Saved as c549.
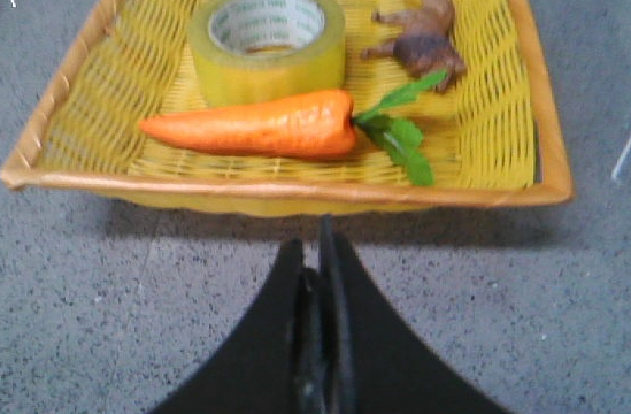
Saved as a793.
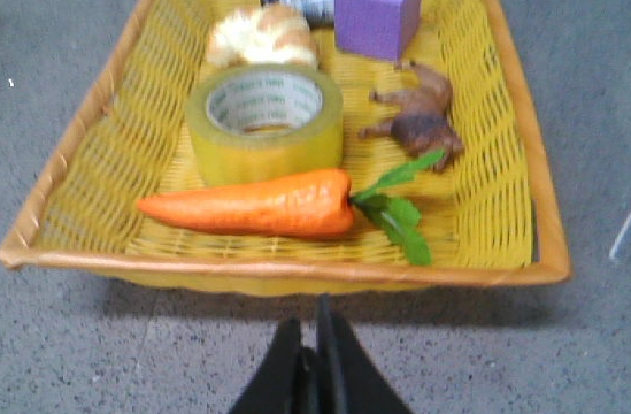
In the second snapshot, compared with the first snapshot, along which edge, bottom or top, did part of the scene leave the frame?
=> bottom
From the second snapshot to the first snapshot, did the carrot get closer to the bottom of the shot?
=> no
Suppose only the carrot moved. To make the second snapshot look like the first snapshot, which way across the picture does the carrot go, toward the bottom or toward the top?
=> toward the top
